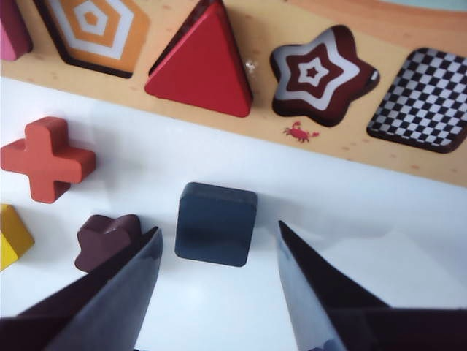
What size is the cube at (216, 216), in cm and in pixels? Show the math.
Real span ≈ 3.3 cm
Opposite edges: (209, 261), (221, 187)
Apparent span = √((221 - 209)² + (261 - 187)²) = 75 px
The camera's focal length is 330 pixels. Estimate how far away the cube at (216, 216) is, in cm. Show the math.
Distance from the camera = focal length · real span / apparent span = 330 · 3.3 / 75 = 14.5 cm
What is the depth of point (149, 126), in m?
0.132
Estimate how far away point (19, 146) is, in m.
0.131
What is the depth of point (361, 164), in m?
0.134
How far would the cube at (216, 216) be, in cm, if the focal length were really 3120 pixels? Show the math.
Distance from the camera = focal length · real span / apparent span = 3120 · 3.3 / 75 = 137.3 cm
